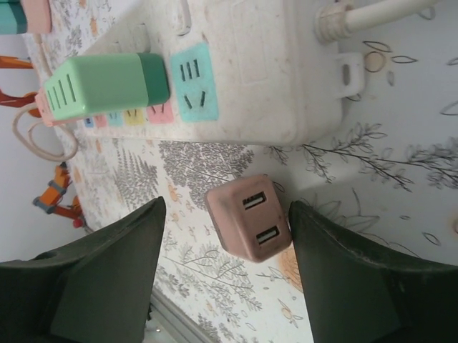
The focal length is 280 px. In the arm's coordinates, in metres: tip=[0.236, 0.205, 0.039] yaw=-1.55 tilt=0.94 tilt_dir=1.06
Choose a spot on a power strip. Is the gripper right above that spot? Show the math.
Power strip: pixel (250, 78)
Where the gripper would land: (227, 206)
Offset right in the image ≈ 0.017 m
Offset up in the image ≈ 0.067 m
Image right, in the arm's axes = (cos(yaw), sin(yaw)) = (cos(-1.55), sin(-1.55)) = (0.021, -1.000)
Image up, in the arm's axes = (-sin(yaw), cos(yaw)) = (1.000, 0.021)
Move = offset right × image right + offset up × image up = 0.017 × (0.021, -1.000) + 0.067 × (1.000, 0.021) = (0.067, -0.016) m
New position = tip + move = (0.236, 0.205) + (0.067, -0.016) = (0.303, 0.189) m
Distance to move = √(0.067² + (-0.016)²) = 0.069 m
Lined up (within 0.02 m)? 0.069 ≥ 0.02, so no
